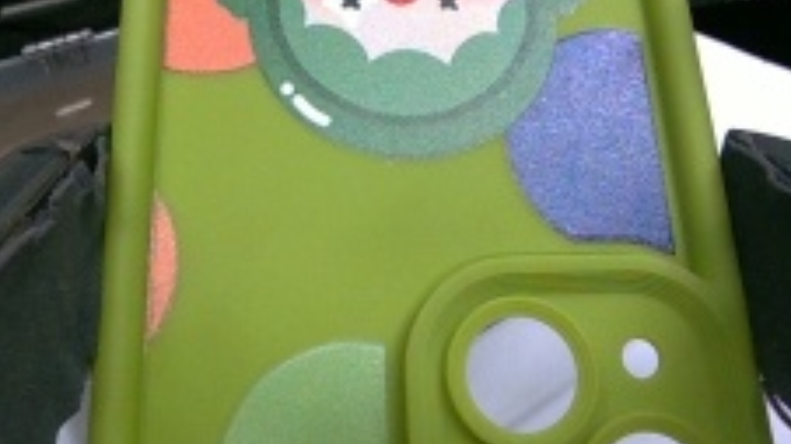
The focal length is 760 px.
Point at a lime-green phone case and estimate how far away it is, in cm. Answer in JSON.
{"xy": [428, 333], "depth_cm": 7.9}
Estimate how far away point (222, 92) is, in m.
0.089
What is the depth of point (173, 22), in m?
0.093
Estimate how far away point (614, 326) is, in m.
0.081
